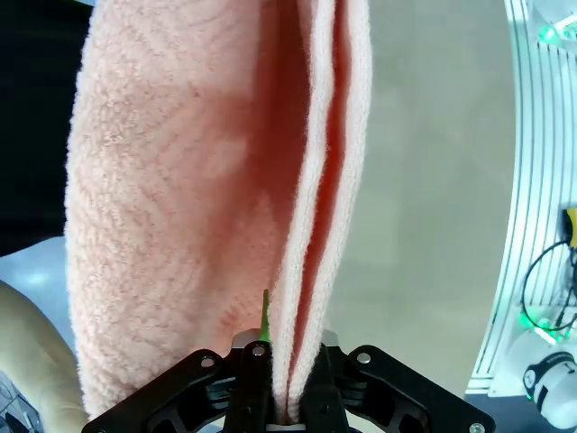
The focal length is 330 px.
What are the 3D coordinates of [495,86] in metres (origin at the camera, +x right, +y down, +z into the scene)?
(0.331, -0.217, 0.417)

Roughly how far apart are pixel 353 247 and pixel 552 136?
51.7 cm

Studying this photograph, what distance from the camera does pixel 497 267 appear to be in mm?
453

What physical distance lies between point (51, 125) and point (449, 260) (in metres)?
0.597

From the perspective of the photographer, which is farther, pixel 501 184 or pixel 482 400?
pixel 482 400

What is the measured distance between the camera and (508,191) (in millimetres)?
435

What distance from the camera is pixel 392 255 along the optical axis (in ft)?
1.598

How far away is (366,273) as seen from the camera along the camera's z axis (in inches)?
19.64

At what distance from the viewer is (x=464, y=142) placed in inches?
17.40

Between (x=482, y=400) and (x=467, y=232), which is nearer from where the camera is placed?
(x=467, y=232)

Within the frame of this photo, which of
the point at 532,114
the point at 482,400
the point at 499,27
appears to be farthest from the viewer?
the point at 482,400

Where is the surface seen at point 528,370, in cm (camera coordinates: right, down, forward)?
(49.3, 30.3, 48.9)

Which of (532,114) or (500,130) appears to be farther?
(532,114)

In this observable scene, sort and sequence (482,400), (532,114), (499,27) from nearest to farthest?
(499,27)
(532,114)
(482,400)

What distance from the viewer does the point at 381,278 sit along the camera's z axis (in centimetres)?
49.5

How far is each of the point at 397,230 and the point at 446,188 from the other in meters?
0.102

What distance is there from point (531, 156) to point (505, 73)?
0.228 meters

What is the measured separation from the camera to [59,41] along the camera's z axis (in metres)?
0.301

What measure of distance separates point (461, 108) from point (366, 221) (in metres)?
0.234

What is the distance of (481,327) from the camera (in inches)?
18.44

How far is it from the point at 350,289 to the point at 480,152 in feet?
0.988

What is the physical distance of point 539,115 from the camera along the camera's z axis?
522 mm

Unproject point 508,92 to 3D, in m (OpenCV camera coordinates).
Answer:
(0.356, -0.208, 0.413)
